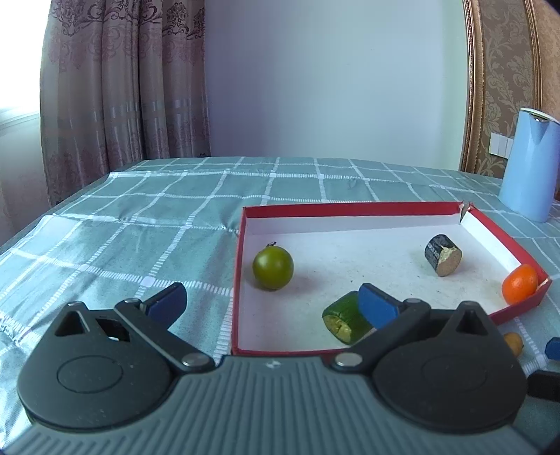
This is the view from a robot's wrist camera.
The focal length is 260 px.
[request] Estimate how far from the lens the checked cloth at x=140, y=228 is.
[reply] About 313 mm
